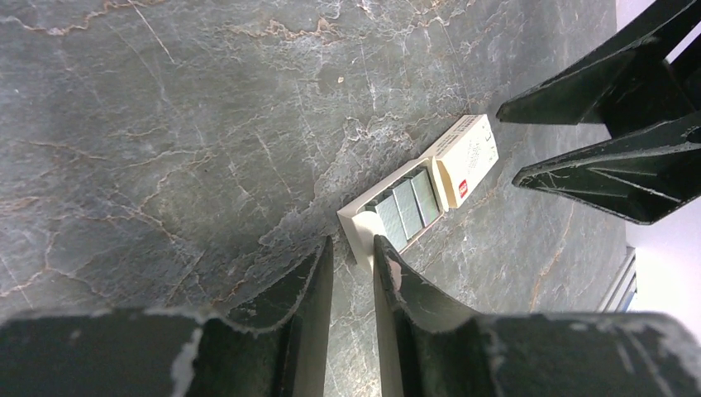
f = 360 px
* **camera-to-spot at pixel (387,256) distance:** 116 mm.
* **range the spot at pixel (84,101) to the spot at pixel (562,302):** 393 mm.
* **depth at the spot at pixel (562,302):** 346 mm.
